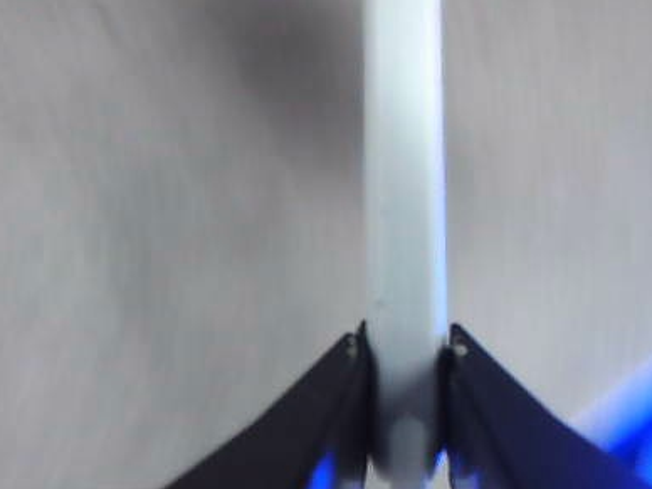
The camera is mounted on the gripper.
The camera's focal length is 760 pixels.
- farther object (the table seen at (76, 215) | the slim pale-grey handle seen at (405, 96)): the table
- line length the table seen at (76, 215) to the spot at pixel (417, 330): 242 millimeters
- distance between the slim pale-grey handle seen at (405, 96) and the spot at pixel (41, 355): 257 millimeters
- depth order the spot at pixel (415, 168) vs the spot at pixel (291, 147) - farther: the spot at pixel (291, 147)
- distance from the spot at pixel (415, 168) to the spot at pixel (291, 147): 207 millimeters
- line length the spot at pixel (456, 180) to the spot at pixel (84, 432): 178 millimeters
